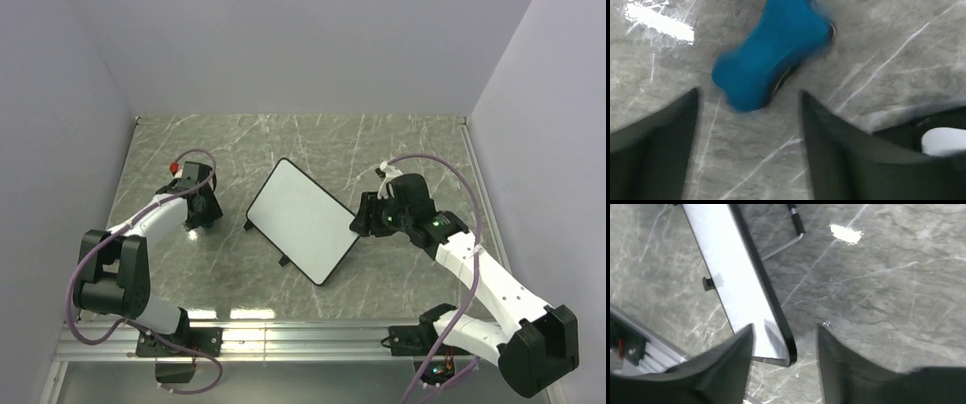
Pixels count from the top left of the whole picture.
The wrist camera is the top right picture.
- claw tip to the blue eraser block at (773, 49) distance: 29 mm
